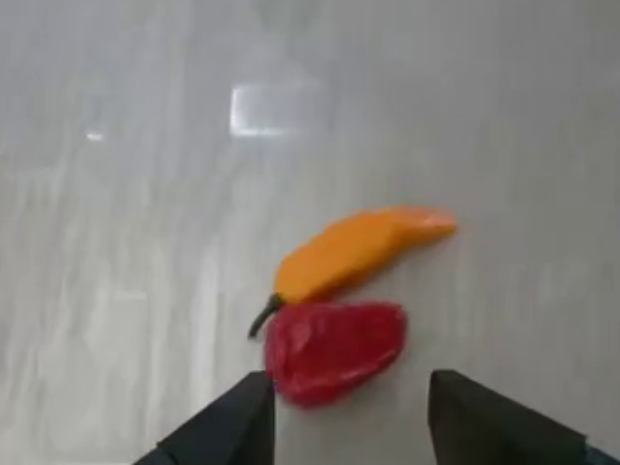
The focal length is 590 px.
**Rotating the picture 90 degrees counterclockwise, which would sit farther right, the orange pepper at <357, 246> or the red pepper at <333, 342>?**
the red pepper

**If the image is revealed gradually from the bottom up, which of the orange pepper at <357, 246> or the red pepper at <333, 342> appears first?**
the red pepper

